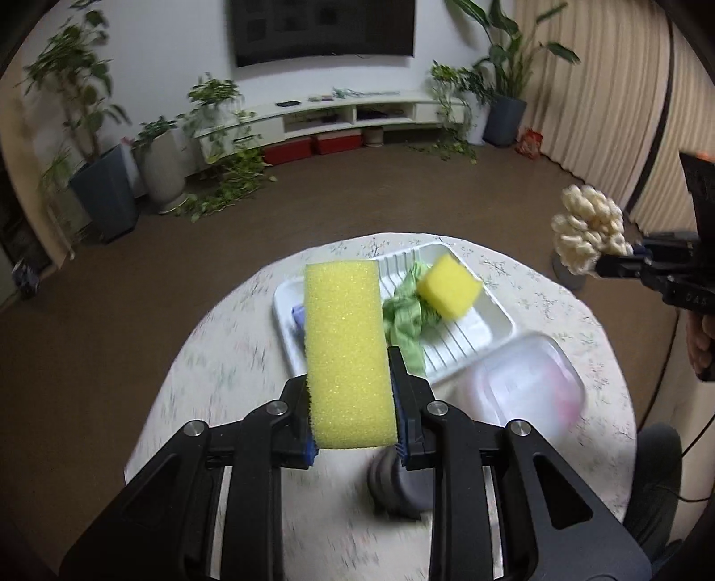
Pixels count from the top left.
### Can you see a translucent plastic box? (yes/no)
yes

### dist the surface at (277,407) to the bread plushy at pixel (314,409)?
not found

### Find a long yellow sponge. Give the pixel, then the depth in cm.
(344,349), 8.2 cm

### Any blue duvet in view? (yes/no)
no

